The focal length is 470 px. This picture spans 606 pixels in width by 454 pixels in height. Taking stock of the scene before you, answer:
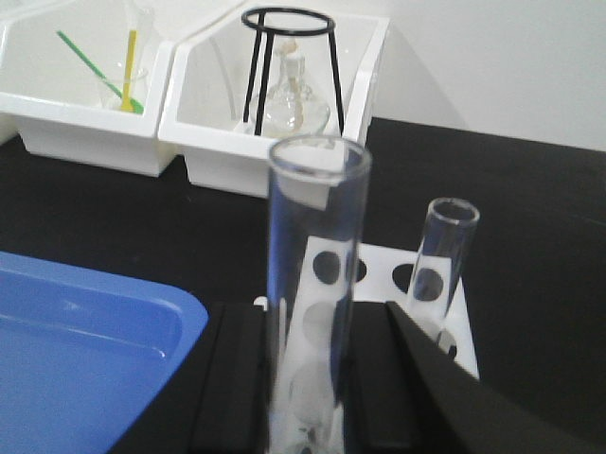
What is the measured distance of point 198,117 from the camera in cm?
40.4

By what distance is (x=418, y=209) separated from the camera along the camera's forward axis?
1.347 feet

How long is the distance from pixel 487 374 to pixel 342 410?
21.4cm

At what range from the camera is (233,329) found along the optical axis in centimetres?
10.0

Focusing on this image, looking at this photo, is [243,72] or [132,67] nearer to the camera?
[132,67]

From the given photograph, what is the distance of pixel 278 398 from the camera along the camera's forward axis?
0.097 metres

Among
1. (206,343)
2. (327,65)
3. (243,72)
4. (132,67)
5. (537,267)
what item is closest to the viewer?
(206,343)

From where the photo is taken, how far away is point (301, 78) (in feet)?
1.402

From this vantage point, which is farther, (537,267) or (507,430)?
(537,267)

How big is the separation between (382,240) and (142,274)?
0.180m

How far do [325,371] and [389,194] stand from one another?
13.55 inches

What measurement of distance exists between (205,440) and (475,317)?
0.911ft

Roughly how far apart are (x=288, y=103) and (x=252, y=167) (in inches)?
3.12

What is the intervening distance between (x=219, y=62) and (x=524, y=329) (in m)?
0.330

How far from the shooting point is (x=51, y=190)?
39.1 cm

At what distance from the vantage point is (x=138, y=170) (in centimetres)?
41.7

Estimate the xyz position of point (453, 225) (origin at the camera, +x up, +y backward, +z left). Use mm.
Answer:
(-4, -144, -46)

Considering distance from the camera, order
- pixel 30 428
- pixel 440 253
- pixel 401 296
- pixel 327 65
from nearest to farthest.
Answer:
pixel 440 253, pixel 401 296, pixel 30 428, pixel 327 65

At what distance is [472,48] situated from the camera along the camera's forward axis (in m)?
0.501

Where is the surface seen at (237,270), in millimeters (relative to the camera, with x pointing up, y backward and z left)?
(-40, -329, 46)

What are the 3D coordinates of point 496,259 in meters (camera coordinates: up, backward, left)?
(-0.035, -0.363, -0.148)

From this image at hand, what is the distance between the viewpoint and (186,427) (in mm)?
71

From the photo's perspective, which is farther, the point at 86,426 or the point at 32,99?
the point at 32,99
